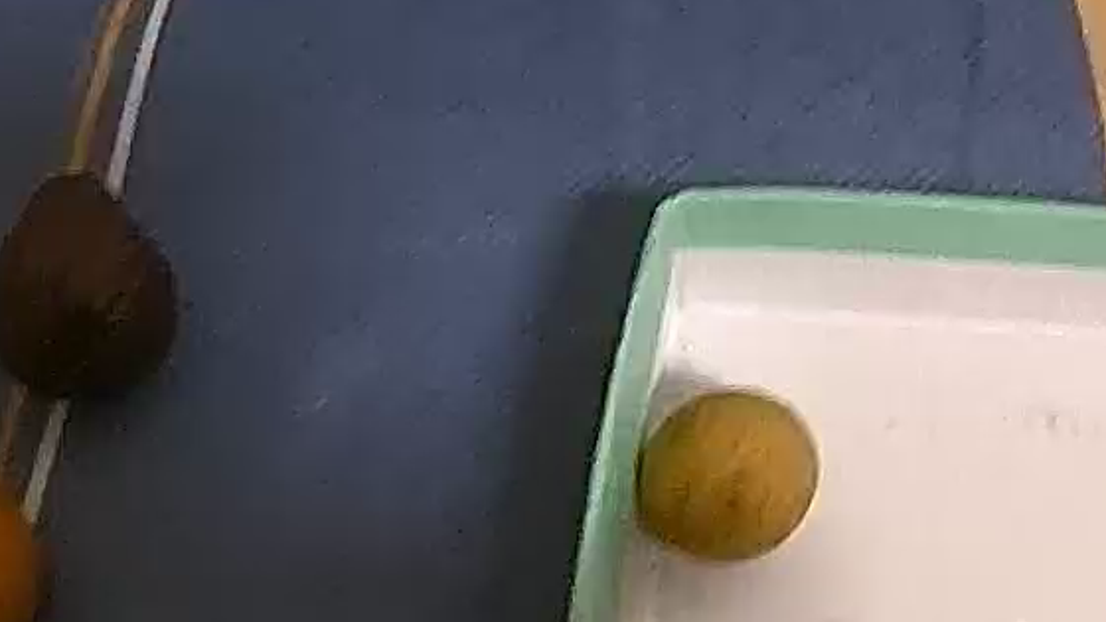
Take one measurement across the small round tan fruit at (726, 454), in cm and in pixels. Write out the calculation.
Real size ≈ 2.5 cm
Endpoints: (726, 391), (726, 561)
Size in the image = 561 − 391 = 170 px
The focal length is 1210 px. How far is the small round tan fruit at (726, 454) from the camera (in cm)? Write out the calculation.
Distance from the camera = focal length × real size ÷ size in the image = 1210 × 2.5 ÷ 170 = 17.8 cm
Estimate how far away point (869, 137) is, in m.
0.214
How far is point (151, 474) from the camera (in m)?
0.200
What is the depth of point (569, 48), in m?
0.233
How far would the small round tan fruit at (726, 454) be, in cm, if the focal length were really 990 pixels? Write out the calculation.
Distance from the camera = focal length × real size ÷ size in the image = 990 × 2.5 ÷ 170 = 14.6 cm
